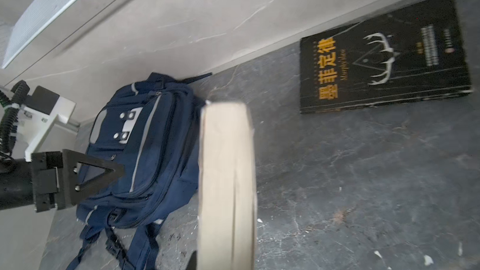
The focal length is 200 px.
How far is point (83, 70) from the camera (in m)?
0.566
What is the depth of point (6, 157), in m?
0.232
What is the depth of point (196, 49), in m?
0.493
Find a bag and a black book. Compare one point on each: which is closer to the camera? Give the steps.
Bag: at (145, 131), depth ≈ 44.8 cm
Black book: at (389, 59), depth ≈ 31.1 cm
Comparison: 31.1 < 44.8
Closer: black book
